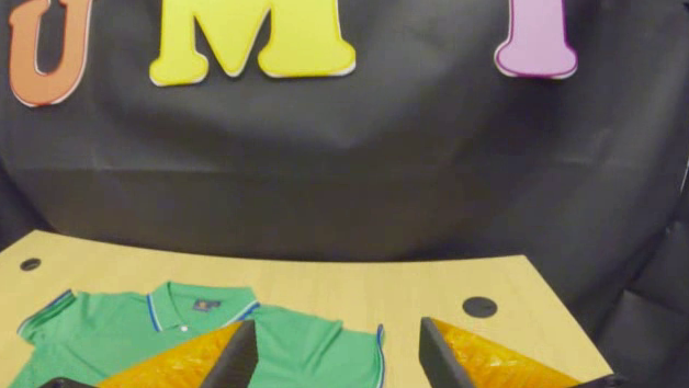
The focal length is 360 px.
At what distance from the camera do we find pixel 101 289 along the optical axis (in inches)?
19.35

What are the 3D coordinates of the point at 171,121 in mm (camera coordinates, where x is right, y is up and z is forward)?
(-292, 137, 531)

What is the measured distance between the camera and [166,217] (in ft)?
1.995

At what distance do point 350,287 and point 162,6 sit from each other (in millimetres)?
627

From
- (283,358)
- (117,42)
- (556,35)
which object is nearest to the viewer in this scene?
(283,358)

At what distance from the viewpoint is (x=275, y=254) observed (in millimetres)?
629

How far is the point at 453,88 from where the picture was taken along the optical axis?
19.17 inches

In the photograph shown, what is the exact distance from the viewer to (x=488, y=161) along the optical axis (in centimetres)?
53.2

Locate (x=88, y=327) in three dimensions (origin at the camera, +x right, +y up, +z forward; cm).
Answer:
(-38.0, -23.6, 38.7)

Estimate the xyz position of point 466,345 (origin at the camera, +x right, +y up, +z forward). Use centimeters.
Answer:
(4.6, -6.5, 11.5)

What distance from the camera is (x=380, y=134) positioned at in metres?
0.523

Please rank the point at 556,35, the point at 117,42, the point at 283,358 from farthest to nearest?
the point at 117,42
the point at 556,35
the point at 283,358

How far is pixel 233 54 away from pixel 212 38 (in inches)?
1.94

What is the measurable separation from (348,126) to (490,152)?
23.3 centimetres

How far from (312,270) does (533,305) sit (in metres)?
0.376

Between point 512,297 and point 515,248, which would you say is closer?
point 512,297

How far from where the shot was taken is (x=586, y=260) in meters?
0.589

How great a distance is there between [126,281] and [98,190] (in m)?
0.221

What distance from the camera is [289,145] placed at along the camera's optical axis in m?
0.538

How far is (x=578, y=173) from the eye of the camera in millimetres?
523

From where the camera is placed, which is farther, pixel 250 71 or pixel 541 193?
pixel 541 193

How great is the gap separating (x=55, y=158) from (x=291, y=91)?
542mm

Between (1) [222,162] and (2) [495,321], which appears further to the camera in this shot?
(1) [222,162]
